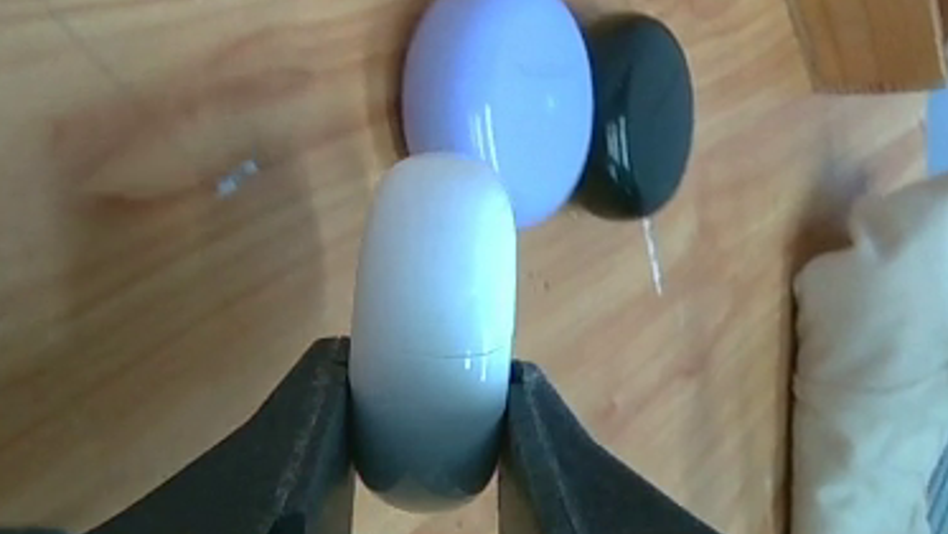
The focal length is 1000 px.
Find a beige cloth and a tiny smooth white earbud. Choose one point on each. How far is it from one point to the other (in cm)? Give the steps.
Beige cloth: at (908, 316), depth ≈ 36.4 cm
Tiny smooth white earbud: at (433, 303), depth ≈ 11.6 cm
Difference in the image plane ≈ 17.7 cm
Depth difference = 36.4 - 11.6 = 24.8 cm
Total distance = √(difference in the image plane² + depth difference²) = √(17.7² + 24.8²) = 30.5 cm
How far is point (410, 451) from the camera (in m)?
0.119
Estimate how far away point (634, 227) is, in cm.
26.9
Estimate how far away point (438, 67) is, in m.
0.174
